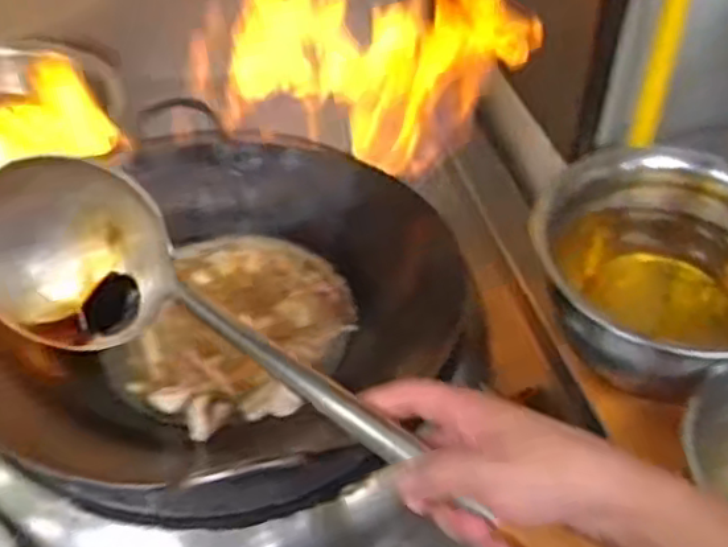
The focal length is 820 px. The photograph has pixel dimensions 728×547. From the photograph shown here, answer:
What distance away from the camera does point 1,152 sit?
0.84 m

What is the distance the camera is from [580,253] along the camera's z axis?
80.7 centimetres

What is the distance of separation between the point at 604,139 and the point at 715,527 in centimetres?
64.7

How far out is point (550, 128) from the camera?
3.410 feet

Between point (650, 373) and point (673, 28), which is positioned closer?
point (650, 373)

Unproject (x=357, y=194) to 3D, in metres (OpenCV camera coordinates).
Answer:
(-0.005, -0.081, 0.860)

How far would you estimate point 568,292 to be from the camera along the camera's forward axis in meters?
0.73

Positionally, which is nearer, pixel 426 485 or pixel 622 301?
pixel 426 485

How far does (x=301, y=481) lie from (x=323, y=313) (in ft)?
0.59

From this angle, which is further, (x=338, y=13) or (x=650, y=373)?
(x=338, y=13)

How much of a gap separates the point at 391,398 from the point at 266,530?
450 millimetres

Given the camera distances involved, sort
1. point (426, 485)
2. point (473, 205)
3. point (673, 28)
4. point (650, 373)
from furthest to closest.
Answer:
point (473, 205)
point (673, 28)
point (650, 373)
point (426, 485)

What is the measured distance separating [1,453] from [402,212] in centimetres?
42.0

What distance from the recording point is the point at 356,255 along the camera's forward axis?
2.853 feet

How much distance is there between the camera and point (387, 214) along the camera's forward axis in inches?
33.66

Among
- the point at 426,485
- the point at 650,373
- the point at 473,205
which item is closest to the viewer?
the point at 426,485

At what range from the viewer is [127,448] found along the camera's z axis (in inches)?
28.87

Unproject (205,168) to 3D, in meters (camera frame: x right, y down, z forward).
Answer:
(-0.164, -0.110, 0.900)

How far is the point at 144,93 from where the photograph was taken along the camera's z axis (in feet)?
4.08

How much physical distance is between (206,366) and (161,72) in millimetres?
610

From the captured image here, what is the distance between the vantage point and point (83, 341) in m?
0.63

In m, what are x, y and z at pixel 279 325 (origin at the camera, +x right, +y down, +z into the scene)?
(-0.080, 0.051, 0.809)

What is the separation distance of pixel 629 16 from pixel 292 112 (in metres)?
0.37
